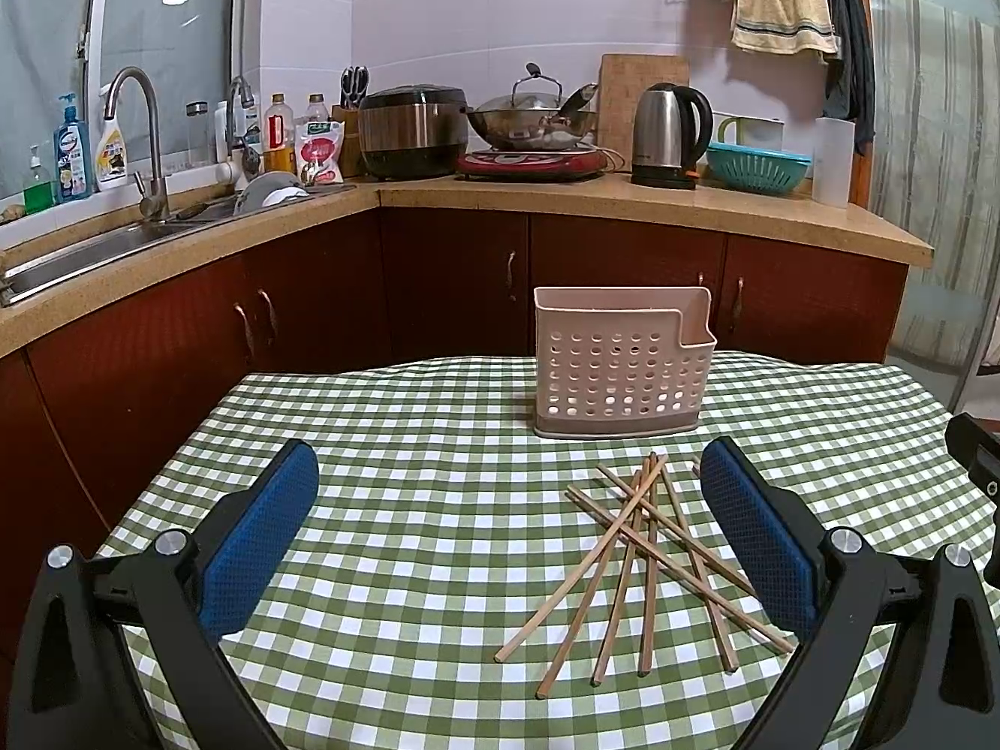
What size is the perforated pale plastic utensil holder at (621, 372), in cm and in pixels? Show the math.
Physical span ≈ 15.9 cm
Edge pixels: (624, 287), (624, 438)
Span in the image = 438 - 287 = 151 px
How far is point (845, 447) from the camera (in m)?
0.410
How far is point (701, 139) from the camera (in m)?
0.847
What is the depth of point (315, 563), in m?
0.306
